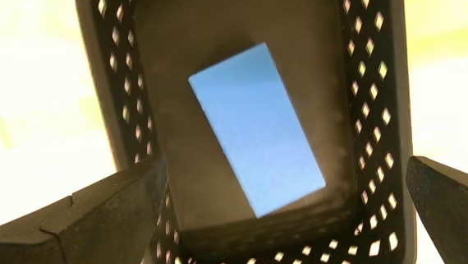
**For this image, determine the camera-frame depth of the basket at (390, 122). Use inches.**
about 6.4 in

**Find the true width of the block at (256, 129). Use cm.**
about 3.9 cm

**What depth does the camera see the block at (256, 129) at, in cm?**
about 15.8 cm

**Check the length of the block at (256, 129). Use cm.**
about 7.9 cm

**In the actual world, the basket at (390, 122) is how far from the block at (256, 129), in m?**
about 0.068 m

